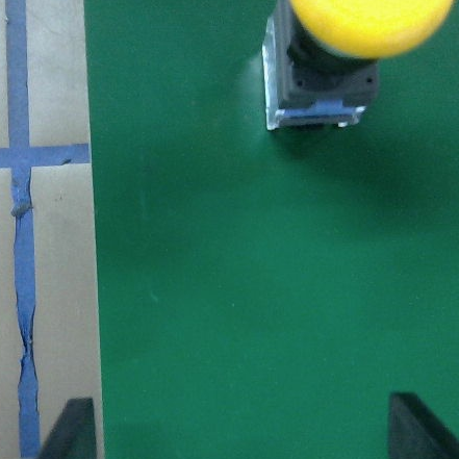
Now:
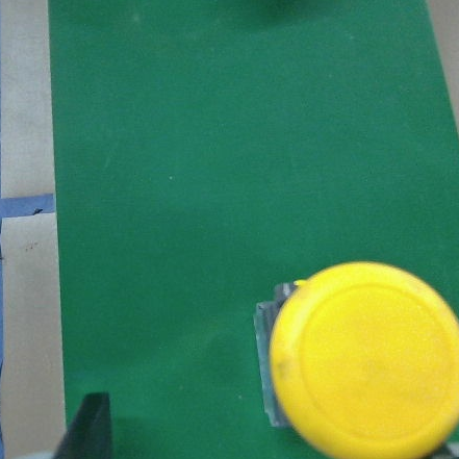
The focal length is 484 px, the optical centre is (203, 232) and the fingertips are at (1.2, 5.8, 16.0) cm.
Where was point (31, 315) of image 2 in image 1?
[63, 264]
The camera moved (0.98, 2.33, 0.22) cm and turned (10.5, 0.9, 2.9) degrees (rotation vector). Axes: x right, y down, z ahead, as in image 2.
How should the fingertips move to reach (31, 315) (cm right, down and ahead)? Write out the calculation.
In image 1: (63, 264)
Lens distortion: small
With the camera's turn undone = (63, 264) rotated by (-10.5, -0.9, -2.9) degrees = (54, 363)
Disparity in y = 363 − 315 = 48 px
Pixels from centre = 363 − 232 = 131 px
Depth = (focal length × move down − pixels from centre × move ahead) ÷ disparity = (484 × 2.33 − 131 × 0.22) ÷ 48 = (1127.72 − 28.82) ÷ 48 = 1098.9 ÷ 48 = 22.9 cm
Right of the camera = (x − centre x) × depth ÷ focal length = (31 − 203) × 22.9 ÷ 484 = -8.1 cm
Down from the camera = (y − centre y) × depth ÷ focal length = (315 − 232) × 22.9 ÷ 484 = 3.9 cm
From the fingertips = (right, down, depth) − fingertips = (-8.1, 3.9, 22.9) − (1.2, 5.8, 16.0) = (-9.3, -1.9, 6.9) cm
Would closing now pinch that exact spot? no
